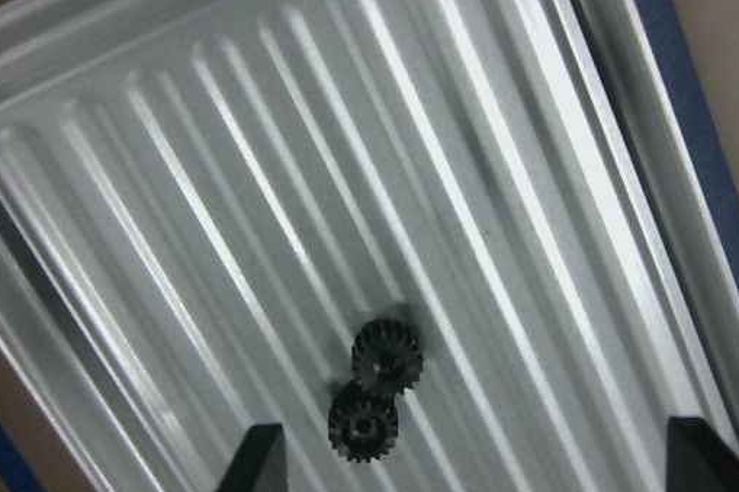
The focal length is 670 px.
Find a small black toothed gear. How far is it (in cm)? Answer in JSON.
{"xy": [385, 349], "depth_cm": 20.0}
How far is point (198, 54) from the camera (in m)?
0.18
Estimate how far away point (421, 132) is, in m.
0.19
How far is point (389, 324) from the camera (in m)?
0.20
